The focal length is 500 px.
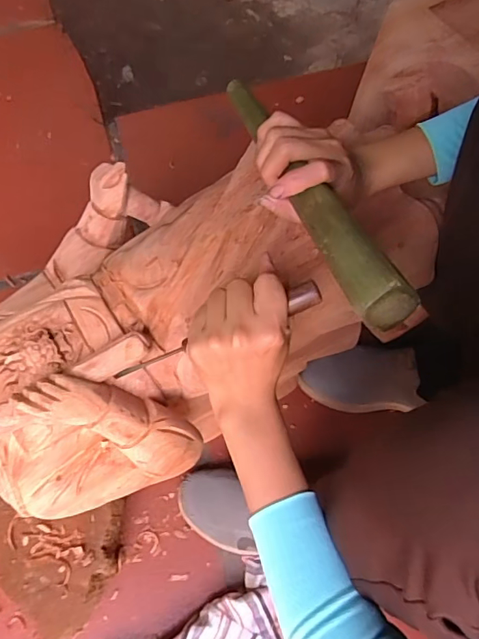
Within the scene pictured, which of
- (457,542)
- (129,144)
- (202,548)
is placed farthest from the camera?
(129,144)

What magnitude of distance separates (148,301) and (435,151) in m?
0.301

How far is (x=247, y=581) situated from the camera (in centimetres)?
56.9

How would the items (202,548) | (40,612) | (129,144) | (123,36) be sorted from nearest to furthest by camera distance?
(40,612) < (202,548) < (129,144) < (123,36)

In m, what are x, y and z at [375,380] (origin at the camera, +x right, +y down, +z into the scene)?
(0.166, 0.074, 0.609)

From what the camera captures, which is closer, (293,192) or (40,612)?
(293,192)

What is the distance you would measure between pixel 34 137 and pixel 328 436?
0.658 meters

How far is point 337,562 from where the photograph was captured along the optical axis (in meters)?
0.321

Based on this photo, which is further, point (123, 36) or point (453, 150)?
point (123, 36)

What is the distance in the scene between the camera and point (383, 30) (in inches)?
23.78

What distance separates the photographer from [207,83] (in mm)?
890

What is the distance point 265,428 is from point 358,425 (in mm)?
325

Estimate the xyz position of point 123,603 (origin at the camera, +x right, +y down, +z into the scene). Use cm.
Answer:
(-13.2, 32.3, 56.5)

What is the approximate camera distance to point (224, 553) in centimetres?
58.4

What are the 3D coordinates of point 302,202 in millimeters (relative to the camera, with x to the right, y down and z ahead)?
(47, -88, 376)

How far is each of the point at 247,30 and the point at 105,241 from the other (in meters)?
0.677

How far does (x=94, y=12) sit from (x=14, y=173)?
1.318ft

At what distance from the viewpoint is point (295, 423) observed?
2.139ft

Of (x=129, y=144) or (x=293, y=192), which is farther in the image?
(x=129, y=144)

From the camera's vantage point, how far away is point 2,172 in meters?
0.799

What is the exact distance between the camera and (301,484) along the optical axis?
1.143 ft

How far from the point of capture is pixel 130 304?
42.5cm

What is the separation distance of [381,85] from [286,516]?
0.553m
